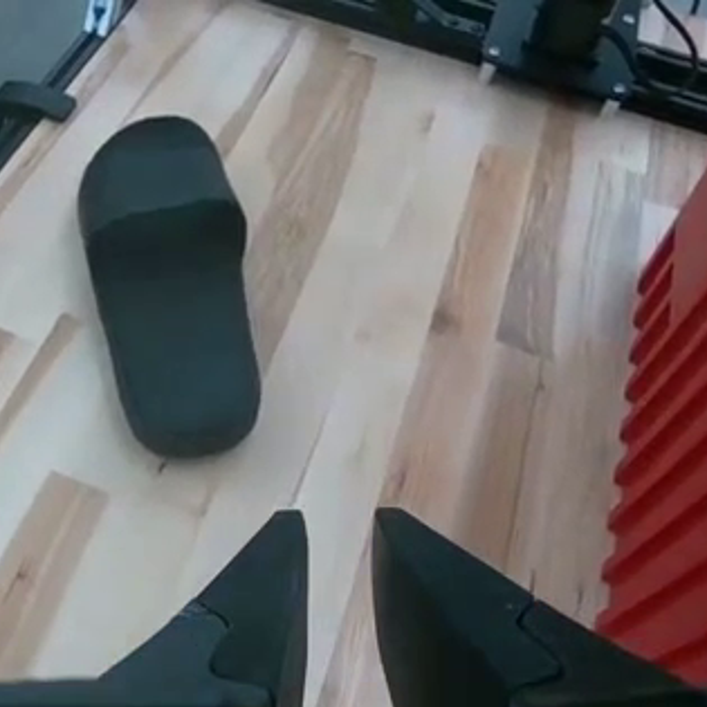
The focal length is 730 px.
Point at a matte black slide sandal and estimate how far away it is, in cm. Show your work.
Pixel: (162, 214)
Opposite edges: (96, 304), (241, 273)
Apparent size = sqrt((241 - 96)**2 + (304 - 273)**2) = 148 px
Actual size ~ 8.9 cm
Distance from the camera = focal length * actual size / apparent size = 730 * 8.9 / 148 = 43.9 cm
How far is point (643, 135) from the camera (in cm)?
59.5
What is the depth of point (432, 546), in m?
0.090
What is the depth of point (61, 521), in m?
0.390
